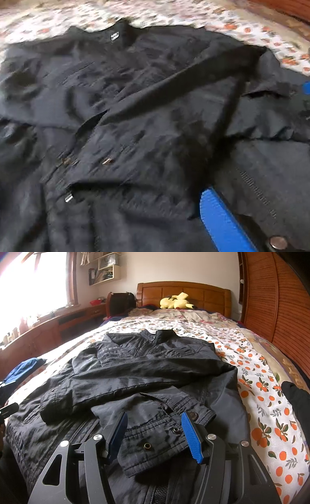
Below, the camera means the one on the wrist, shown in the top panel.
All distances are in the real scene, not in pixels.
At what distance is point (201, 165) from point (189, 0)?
97.0cm

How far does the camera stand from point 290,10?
90.2 cm

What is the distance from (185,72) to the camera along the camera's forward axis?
0.330 meters

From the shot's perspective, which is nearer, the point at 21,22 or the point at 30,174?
the point at 30,174

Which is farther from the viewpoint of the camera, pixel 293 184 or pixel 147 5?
pixel 147 5

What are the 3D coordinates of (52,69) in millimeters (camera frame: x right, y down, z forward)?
(-168, -95, 384)

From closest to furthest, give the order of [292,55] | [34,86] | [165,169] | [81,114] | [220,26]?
1. [165,169]
2. [81,114]
3. [34,86]
4. [292,55]
5. [220,26]

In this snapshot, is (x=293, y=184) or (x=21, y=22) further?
(x=21, y=22)

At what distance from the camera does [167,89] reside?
30.6 centimetres

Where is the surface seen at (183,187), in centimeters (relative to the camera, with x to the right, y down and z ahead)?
(2.1, 4.4, 17.4)

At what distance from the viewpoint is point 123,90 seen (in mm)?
342

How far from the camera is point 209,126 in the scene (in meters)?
0.253

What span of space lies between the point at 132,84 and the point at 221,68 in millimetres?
136

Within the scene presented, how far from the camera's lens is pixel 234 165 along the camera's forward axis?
23.9 centimetres

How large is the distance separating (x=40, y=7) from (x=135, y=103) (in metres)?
1.038

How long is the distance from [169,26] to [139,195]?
51.8 cm

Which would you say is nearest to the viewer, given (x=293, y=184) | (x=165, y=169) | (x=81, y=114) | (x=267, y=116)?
(x=165, y=169)

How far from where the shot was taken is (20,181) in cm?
21.0

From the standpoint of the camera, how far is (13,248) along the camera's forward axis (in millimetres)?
147

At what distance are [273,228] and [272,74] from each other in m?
0.318

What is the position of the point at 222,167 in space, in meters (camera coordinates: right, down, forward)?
(0.066, 0.040, 0.232)

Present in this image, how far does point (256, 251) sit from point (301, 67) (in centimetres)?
58.2

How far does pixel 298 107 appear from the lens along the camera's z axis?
252mm
